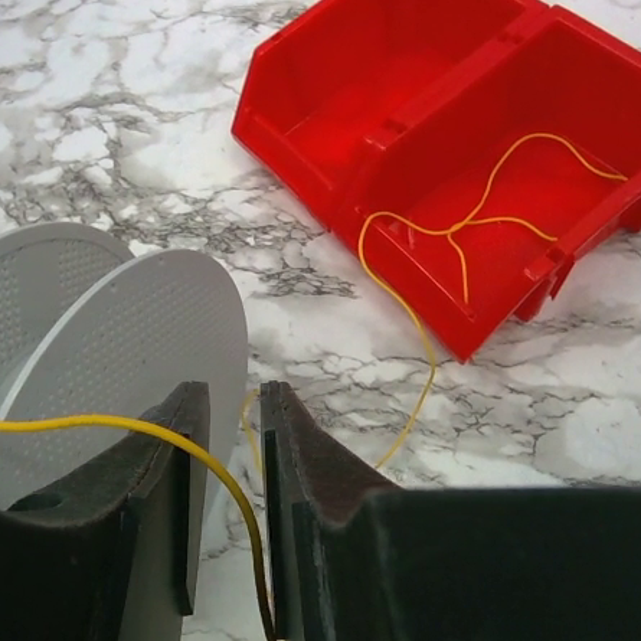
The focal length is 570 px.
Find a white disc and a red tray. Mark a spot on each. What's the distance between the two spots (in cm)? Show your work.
White disc: at (162, 323), depth ≈ 23.9 cm
Red tray: at (370, 82), depth ≈ 44.0 cm
Gap in the image plane ≈ 22.8 cm
Depth gap = 44.0 − 23.9 = 20.1 cm
Straight-line distance = √(gap in the image plane² + depth gap²) = √(22.8² + 20.1²) = 30.4 cm
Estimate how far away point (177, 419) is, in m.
0.113
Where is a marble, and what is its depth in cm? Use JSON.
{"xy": [78, 97], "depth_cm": 53.6}
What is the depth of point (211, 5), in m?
0.539
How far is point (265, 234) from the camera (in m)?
0.417
